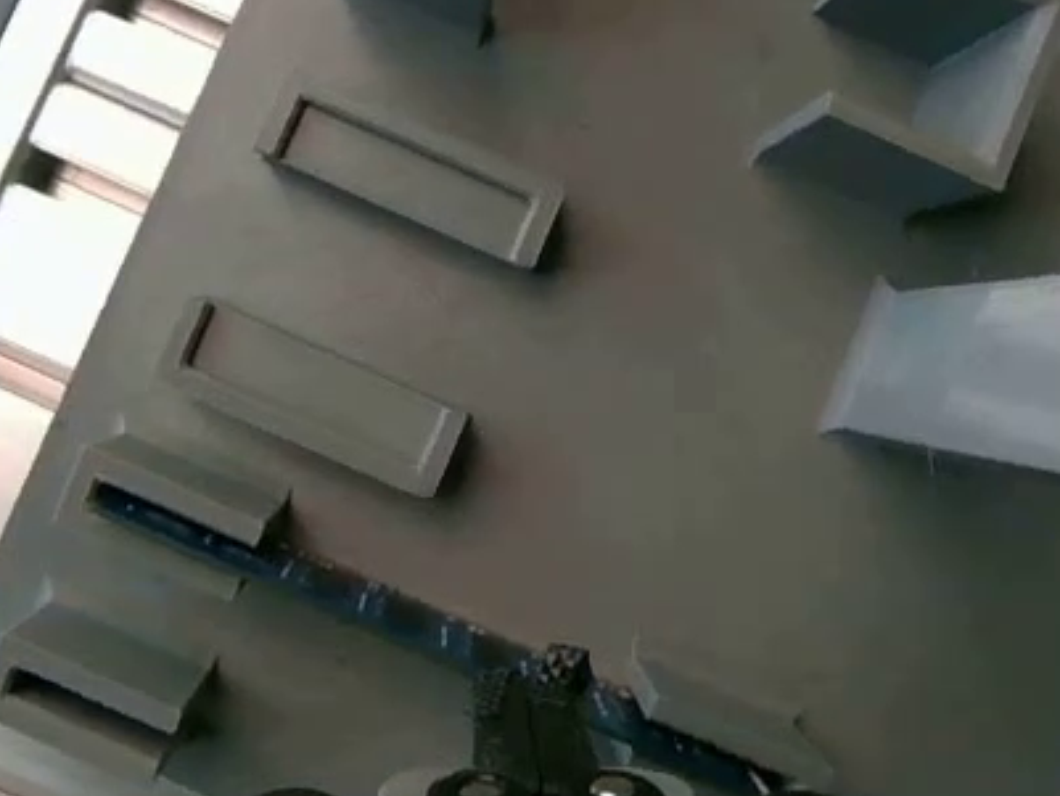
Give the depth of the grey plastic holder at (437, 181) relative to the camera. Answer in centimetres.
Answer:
20.0 cm
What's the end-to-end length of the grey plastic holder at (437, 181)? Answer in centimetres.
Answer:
5.6 cm
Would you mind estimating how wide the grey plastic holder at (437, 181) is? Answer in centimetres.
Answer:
1.6 cm
